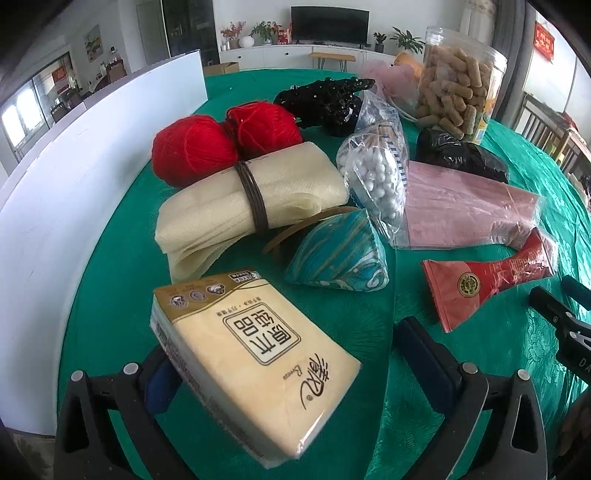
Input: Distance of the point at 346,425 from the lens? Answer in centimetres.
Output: 8.2
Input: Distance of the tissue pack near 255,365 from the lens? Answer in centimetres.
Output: 6.6
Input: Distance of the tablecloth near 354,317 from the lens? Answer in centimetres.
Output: 11.2
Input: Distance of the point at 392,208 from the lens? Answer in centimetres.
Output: 12.2
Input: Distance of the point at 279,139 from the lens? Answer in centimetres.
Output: 15.9
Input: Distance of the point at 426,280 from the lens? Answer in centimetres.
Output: 12.1
